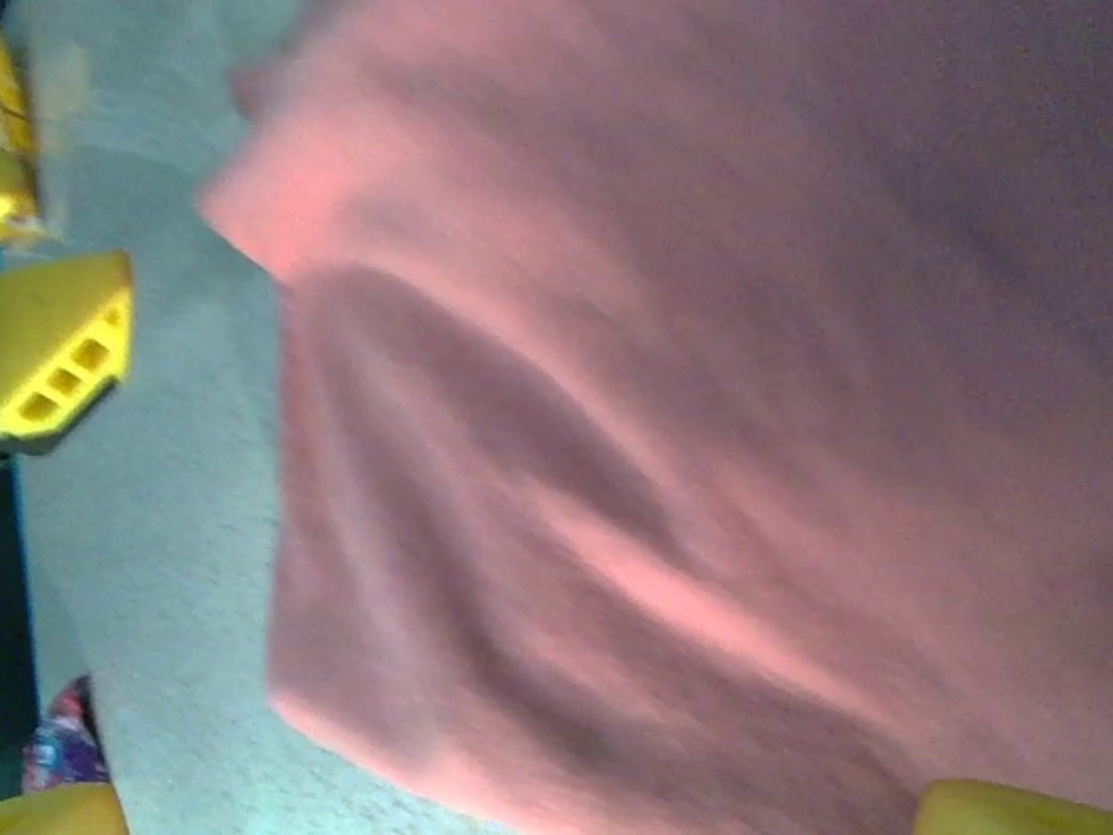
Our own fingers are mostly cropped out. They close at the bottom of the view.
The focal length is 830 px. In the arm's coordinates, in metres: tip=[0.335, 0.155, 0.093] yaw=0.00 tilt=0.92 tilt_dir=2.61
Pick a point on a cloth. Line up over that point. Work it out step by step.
Cloth: pixel (730, 338)
Going straight down, the gripper lands at: (864, 693)
Gap right in the picture ≈ -0.023 m
Gap up in the picture ≈ 0.065 m
Picture right, in the arm's axes = (cos(yaw), sin(yaw)) = (cos(0.00), sin(0.00)) = (1.000, 0.000)
Picture up, in the arm's axes = (-sin(yaw), cos(yaw)) = (0.000, 1.000)
Move = gap right × picture right + gap up × picture up = -0.023 × (1.000, 0.000) + 0.065 × (0.000, 1.000) = (-0.023, 0.065) m
New position = tip + move = (0.335, 0.155) + (-0.023, 0.065) = (0.312, 0.220) m
Length of the move = √((-0.023)² + 0.065²) = 0.069 m
Lined up before the move (within 0.02 m)? 0.069 ≥ 0.02, so no
